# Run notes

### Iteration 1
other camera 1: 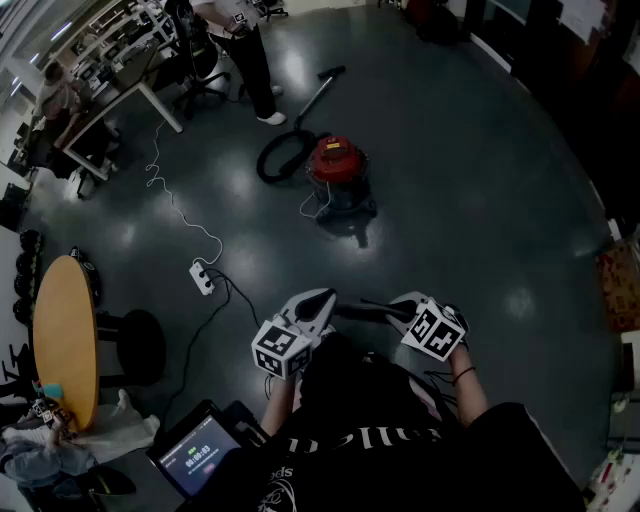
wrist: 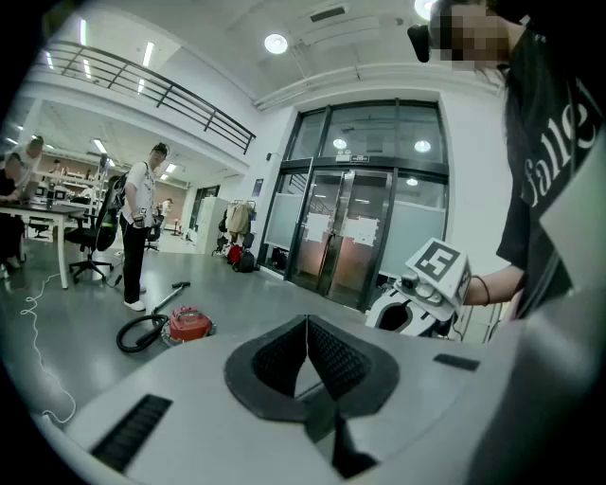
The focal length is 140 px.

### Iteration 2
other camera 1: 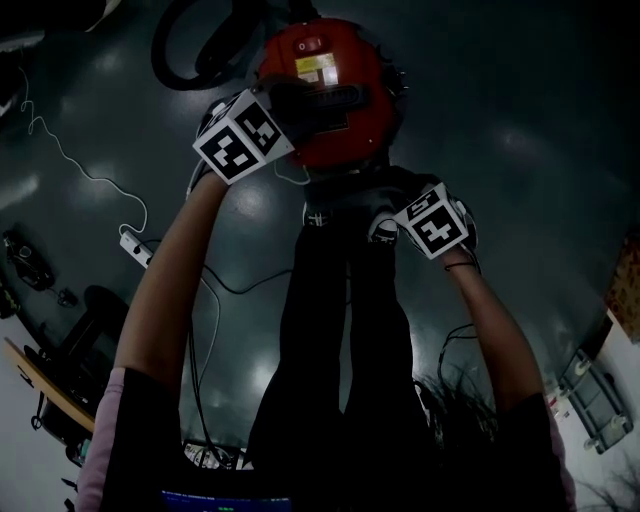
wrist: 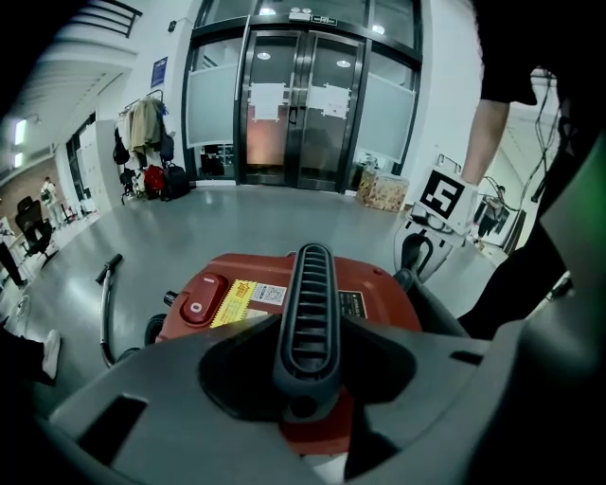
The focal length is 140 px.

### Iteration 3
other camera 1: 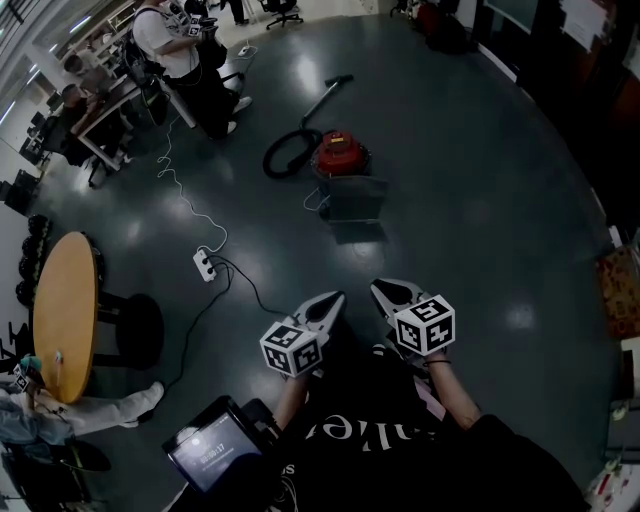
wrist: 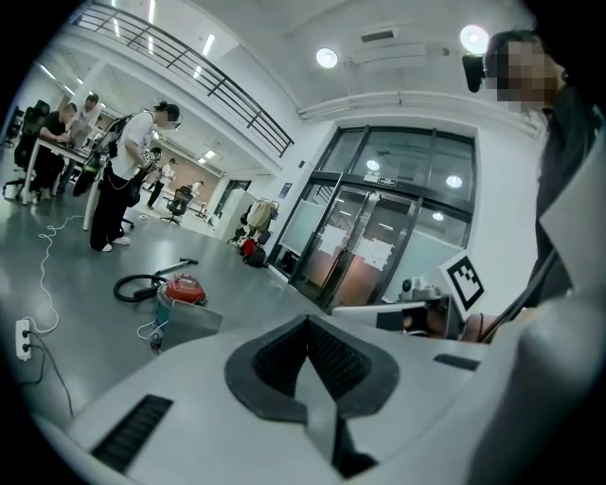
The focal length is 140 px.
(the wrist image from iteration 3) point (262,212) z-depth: 10ft
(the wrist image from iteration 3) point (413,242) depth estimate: 7ft
